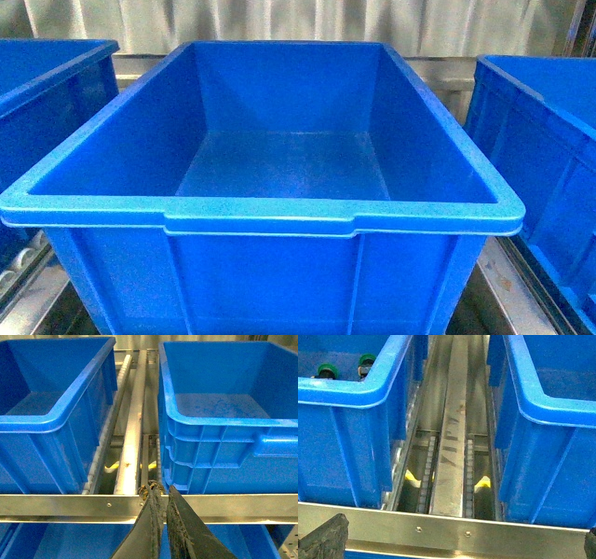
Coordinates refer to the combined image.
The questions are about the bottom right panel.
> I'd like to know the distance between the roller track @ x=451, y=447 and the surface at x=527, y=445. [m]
0.159 m
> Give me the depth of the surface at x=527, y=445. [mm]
248 mm
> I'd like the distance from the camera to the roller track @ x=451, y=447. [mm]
394 mm
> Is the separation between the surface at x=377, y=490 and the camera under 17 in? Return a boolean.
true
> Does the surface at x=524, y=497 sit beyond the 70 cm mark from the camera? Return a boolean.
false
